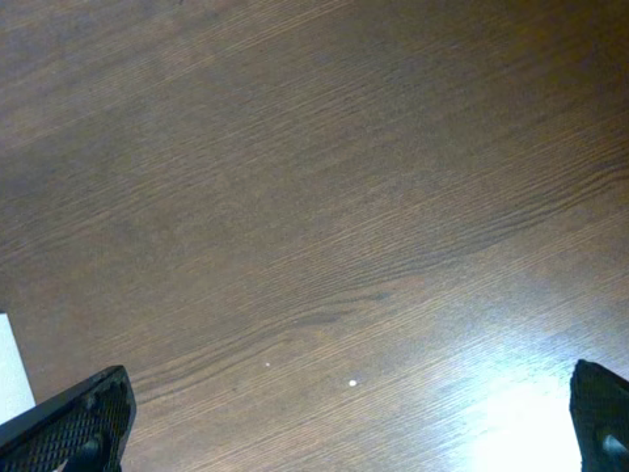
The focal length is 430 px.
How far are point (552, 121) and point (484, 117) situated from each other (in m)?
0.07

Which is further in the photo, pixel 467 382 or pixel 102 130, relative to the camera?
pixel 102 130

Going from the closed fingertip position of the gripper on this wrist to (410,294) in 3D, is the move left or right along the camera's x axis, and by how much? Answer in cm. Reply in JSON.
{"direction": "right", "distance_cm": 8.6}

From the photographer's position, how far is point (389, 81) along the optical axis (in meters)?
0.41

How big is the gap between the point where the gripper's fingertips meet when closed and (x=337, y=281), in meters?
0.30

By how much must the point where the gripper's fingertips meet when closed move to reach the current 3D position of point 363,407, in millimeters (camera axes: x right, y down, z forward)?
(41, 122, 293)

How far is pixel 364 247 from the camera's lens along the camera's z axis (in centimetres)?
39.9

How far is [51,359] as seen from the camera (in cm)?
40.2

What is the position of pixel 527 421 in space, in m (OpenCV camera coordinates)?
(0.197, 0.171, 0.381)

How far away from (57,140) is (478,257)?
16.48 inches

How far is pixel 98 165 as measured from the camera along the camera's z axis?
16.35 inches

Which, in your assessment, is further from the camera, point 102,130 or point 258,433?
point 102,130

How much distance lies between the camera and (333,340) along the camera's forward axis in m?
0.39

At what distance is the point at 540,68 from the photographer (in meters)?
0.41

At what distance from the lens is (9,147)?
420 mm

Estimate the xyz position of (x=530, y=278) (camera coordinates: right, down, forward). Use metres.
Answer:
(0.204, 0.040, 0.391)

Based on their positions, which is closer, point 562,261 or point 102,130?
point 562,261

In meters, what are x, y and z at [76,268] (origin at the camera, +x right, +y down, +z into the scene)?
(-0.222, 0.030, 0.408)

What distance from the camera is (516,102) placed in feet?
1.33

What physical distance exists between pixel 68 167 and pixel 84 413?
40.2 cm

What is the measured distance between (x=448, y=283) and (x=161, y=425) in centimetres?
29.4

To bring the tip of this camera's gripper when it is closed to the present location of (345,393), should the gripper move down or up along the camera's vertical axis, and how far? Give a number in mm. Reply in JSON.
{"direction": "down", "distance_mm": 110}

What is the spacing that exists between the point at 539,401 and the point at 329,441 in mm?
197

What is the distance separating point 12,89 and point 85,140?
0.295ft

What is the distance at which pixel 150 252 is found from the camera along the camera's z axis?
1.334 feet
